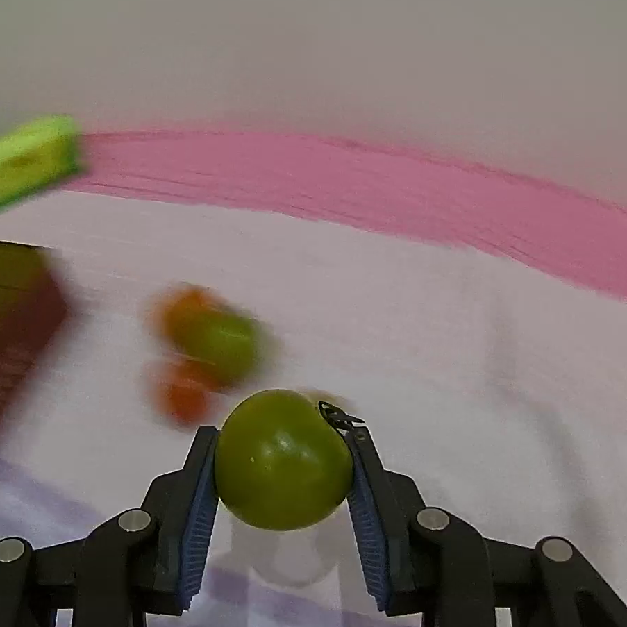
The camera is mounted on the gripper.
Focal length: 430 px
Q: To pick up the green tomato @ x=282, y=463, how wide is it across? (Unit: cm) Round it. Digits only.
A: 4
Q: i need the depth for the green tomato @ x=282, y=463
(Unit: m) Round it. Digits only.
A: 0.10
